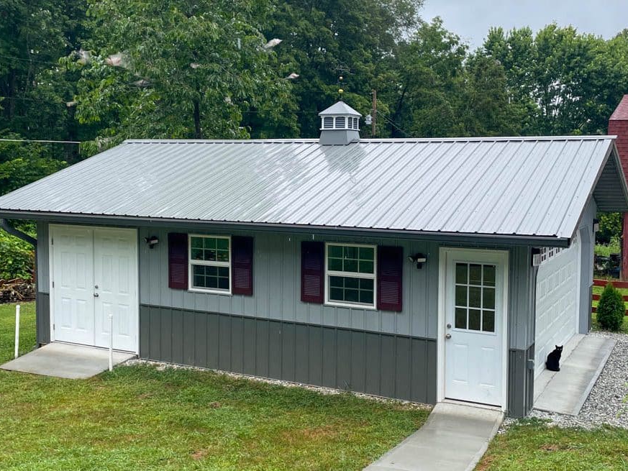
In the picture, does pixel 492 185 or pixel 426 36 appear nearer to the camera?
pixel 492 185

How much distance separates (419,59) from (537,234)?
3286 cm

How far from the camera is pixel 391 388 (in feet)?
29.8

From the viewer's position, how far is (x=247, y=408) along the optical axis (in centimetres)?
871

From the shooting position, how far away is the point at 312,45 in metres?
37.1

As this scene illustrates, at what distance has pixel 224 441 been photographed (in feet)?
24.6

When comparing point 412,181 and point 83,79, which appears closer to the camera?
point 412,181

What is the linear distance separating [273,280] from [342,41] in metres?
30.7

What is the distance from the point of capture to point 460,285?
28.2 ft

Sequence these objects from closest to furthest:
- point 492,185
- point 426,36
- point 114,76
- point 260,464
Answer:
point 260,464 → point 492,185 → point 114,76 → point 426,36

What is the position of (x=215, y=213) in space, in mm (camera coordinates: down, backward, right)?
(-323, -9738, -1425)

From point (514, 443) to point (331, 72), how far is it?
1259 inches

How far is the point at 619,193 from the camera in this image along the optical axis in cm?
1205

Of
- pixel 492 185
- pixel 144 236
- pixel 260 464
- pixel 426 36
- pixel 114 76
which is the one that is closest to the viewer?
pixel 260 464

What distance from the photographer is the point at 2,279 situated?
58.7 feet

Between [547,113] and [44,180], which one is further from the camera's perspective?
[547,113]

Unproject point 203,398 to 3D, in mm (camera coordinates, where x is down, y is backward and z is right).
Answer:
(2202, -9082, -1484)

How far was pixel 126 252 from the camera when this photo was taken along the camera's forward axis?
434 inches

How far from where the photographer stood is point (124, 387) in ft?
31.4

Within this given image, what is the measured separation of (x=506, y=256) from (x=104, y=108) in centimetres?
1769

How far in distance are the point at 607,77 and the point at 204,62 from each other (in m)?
27.0

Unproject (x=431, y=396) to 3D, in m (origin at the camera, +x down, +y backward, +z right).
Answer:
(2.12, -8.81, 1.55)

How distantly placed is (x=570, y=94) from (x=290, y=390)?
37553mm
